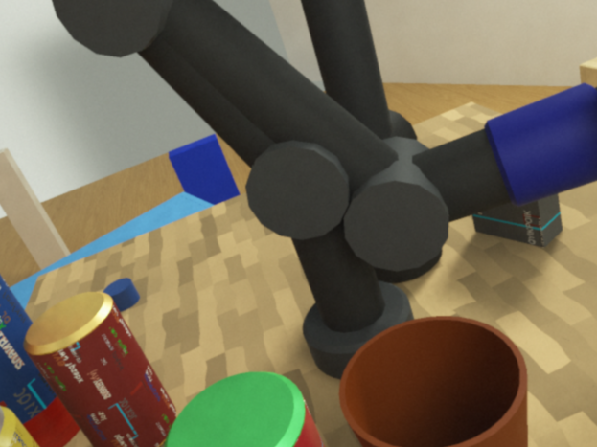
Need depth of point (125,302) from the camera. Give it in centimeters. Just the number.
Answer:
63.9
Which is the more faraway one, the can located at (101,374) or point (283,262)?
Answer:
point (283,262)
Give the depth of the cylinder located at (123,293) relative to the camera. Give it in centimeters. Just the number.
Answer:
63.5
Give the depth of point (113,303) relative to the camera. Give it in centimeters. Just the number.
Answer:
41.0
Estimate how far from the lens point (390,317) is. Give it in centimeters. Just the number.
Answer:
42.6
